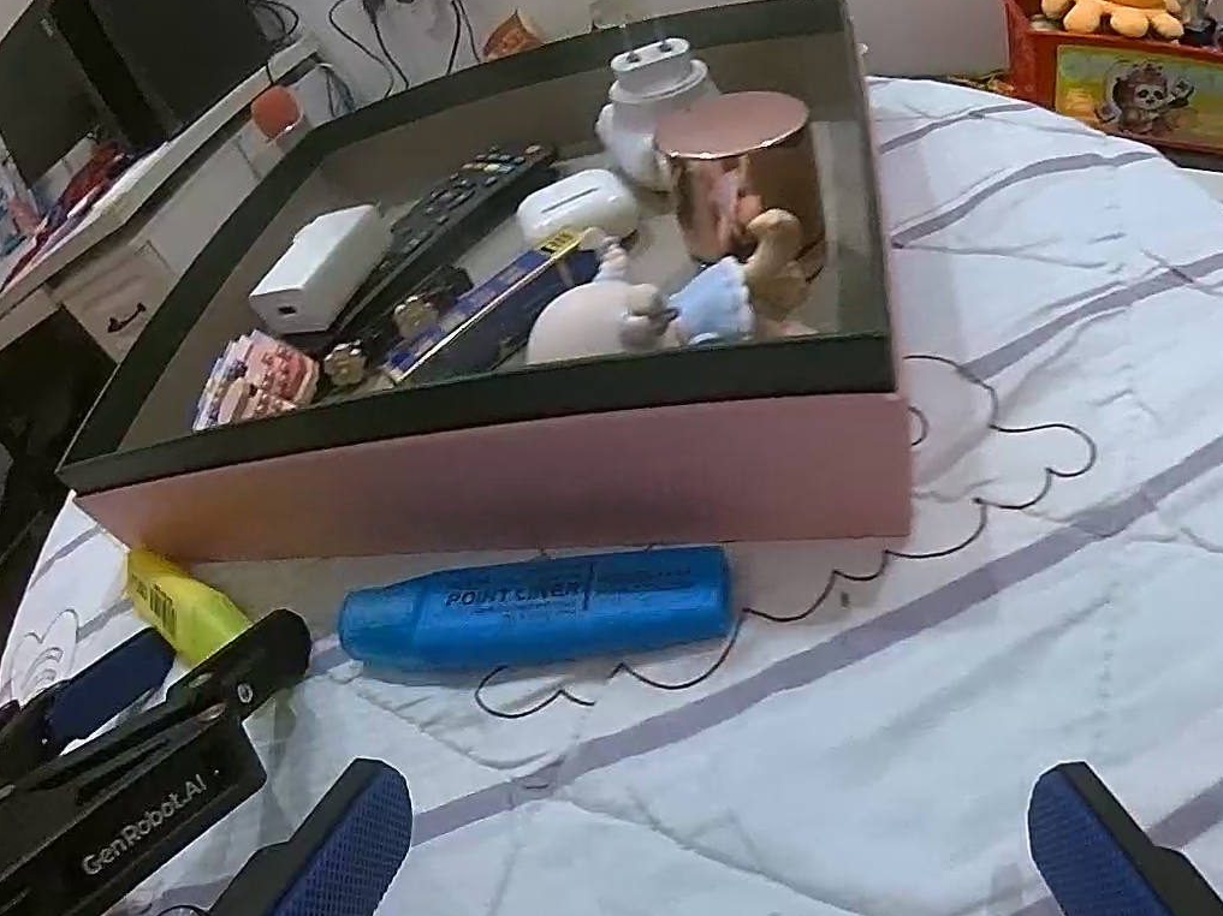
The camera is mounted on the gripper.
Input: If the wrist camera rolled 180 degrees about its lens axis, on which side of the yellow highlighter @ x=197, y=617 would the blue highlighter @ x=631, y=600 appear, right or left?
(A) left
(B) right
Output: A
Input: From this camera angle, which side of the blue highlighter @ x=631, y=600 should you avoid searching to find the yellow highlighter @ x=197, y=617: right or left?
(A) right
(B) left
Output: A
